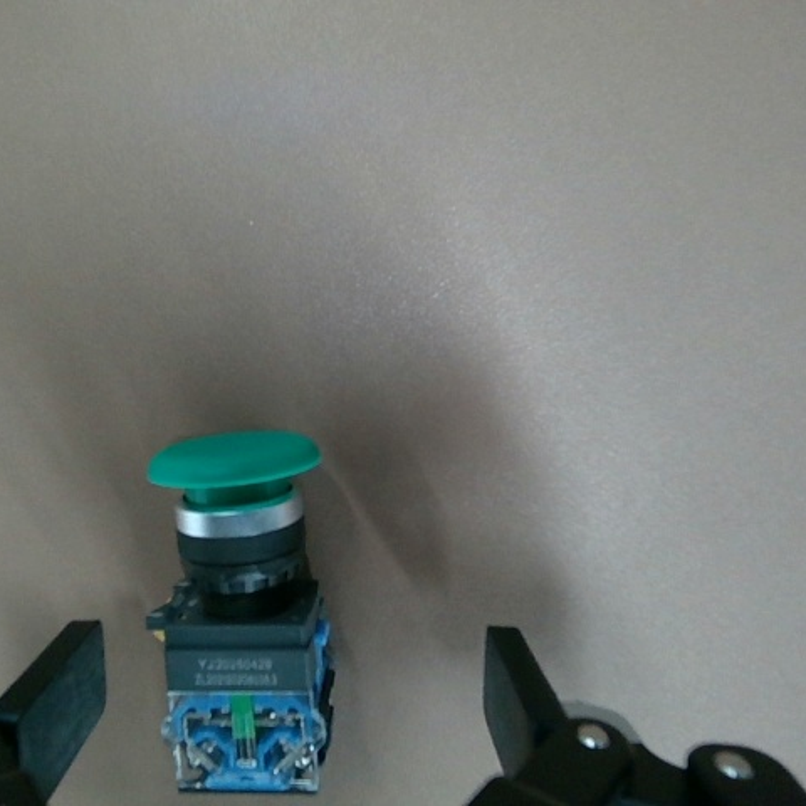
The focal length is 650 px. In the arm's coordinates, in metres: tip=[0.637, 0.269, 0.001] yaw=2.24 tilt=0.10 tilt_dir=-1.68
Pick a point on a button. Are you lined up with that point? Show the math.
Button: pixel (235, 622)
Going straight down, the gripper lands at: (300, 642)
Offset right in the image ≈ -0.011 m
Offset up in the image ≈ 0.015 m
Image right, in the arm's axes = (cos(yaw), sin(yaw)) = (cos(2.24), sin(2.24)) = (-0.620, 0.784)
Image up, in the arm's axes = (-sin(yaw), cos(yaw)) = (-0.784, -0.620)
Move = offset right × image right + offset up × image up = -0.011 × (-0.620, 0.784) + 0.015 × (-0.784, -0.620) = (-0.005, -0.018) m
New position = tip + move = (0.637, 0.269) + (-0.005, -0.018) = (0.632, 0.251) m
Distance to move = √((-0.005)² + (-0.018)²) = 0.019 m
Lined up (within 0.02 m)? 0.019 < 0.02, so yes
